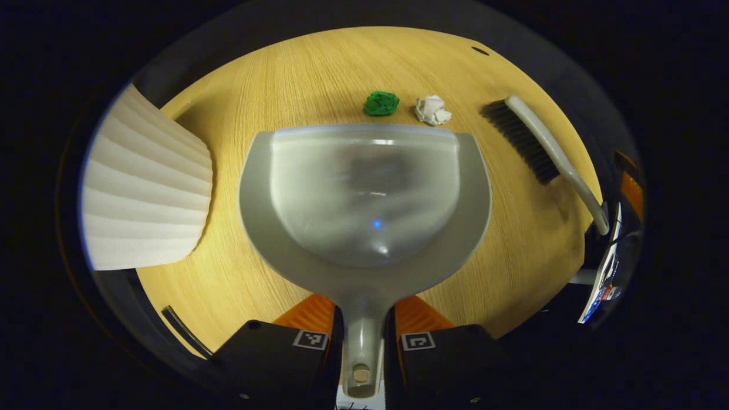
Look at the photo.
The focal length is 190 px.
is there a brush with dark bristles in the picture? yes, there's a brush with dark bristles on the right.
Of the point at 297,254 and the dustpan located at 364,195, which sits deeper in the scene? dustpan located at 364,195
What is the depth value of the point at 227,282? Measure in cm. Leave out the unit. 14.9
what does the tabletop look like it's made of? it looks like light-coloured wood.
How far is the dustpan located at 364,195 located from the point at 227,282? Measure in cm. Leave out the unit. 18.4
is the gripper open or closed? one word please closed
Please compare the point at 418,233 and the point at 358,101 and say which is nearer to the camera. point at 418,233
